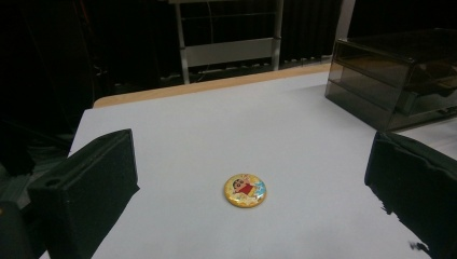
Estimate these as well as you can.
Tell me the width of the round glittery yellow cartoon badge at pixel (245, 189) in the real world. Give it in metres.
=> ~0.043m
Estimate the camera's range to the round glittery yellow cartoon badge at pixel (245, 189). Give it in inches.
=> ~9.6in
